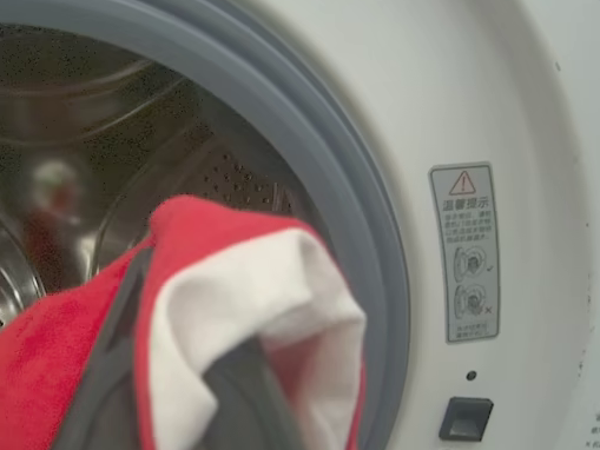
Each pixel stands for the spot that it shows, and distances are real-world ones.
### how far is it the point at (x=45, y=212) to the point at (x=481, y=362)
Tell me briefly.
Looks like 41.8cm.

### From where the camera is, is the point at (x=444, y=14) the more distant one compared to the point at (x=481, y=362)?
no

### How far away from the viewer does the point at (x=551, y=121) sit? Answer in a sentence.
That's 24.2cm.

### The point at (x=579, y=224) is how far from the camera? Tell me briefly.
Around 25.9cm.

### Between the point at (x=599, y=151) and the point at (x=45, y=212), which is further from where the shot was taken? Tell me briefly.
Probably the point at (x=45, y=212).

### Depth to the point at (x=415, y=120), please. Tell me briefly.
Around 23.7cm.

